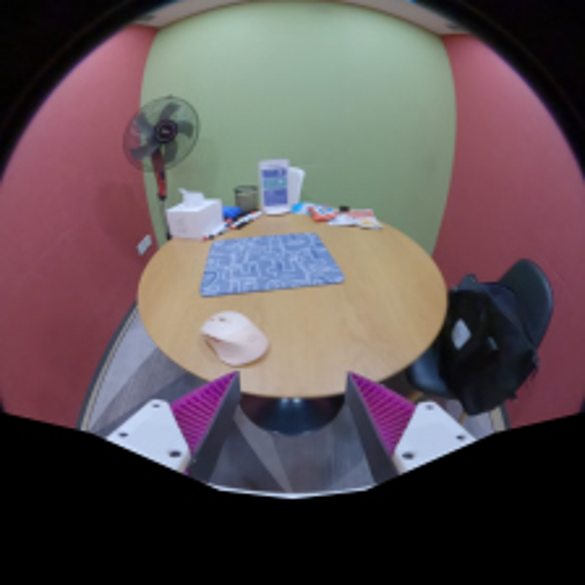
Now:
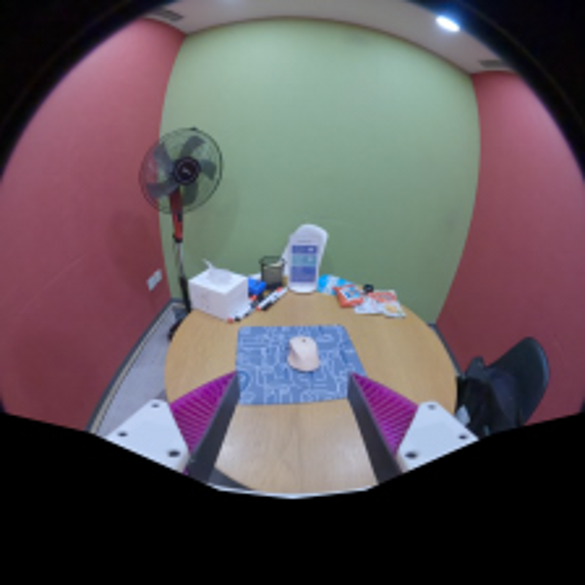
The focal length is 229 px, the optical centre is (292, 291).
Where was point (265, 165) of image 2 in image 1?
[240, 121]
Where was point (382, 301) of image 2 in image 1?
[358, 217]
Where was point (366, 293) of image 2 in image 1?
[342, 212]
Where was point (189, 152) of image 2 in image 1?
[167, 117]
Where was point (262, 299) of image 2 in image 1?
[236, 220]
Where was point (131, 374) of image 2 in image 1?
[127, 338]
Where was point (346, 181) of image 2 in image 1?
[320, 127]
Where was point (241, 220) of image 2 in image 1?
[222, 174]
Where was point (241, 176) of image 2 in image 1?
[219, 133]
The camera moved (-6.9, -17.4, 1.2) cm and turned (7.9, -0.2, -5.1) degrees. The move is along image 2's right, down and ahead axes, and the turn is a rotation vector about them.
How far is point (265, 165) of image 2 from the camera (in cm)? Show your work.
Match in image 1: (240, 121)
Lens distortion: too large to triangulate
Depth ≈ 129.6 cm
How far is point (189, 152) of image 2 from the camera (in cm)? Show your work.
Match in image 1: (167, 117)
Lens distortion: too large to triangulate
Depth ≈ 87.4 cm
